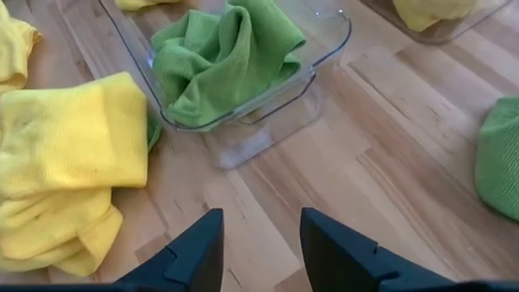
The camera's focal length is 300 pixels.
The answer for where the yellow cloth at (56, 224) is vertically in the image relative to the green towel at (224, 59) is down.
For the yellow cloth at (56, 224) to get to the green towel at (224, 59), it must be dragged across the image to the right.
